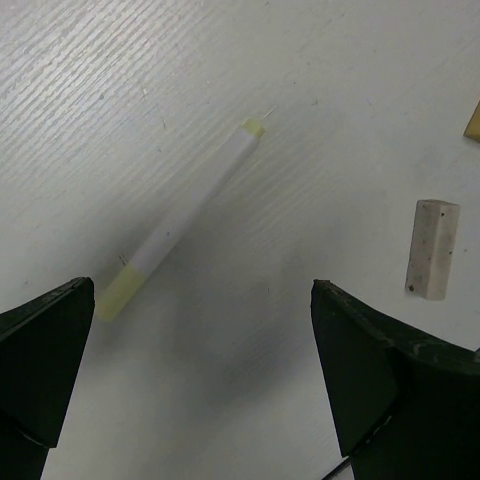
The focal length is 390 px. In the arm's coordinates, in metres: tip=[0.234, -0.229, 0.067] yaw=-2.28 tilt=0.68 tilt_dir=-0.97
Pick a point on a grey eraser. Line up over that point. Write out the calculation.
Grey eraser: at (436, 215)
Spot straight below the gripper: (183, 251)
Gap right in the image ≈ 0.132 m
Gap up in the image ≈ 0.018 m
Image right, in the arm's axes = (cos(yaw), sin(yaw)) = (cos(-2.28), sin(-2.28)) = (-0.651, -0.759)
Image up, in the arm's axes = (-sin(yaw), cos(yaw)) = (0.759, -0.651)
Move = gap right × image right + gap up × image up = 0.132 × (-0.651, -0.759) + 0.018 × (0.759, -0.651) = (-0.072, -0.112) m
Goal = tip + move = (0.234, -0.229) + (-0.072, -0.112) = (0.162, -0.341) m
Length of the move = √((-0.072)² + (-0.112)²) = 0.133 m
Lined up to begin with (within 0.02 m)? 0.133 ≥ 0.02, so no
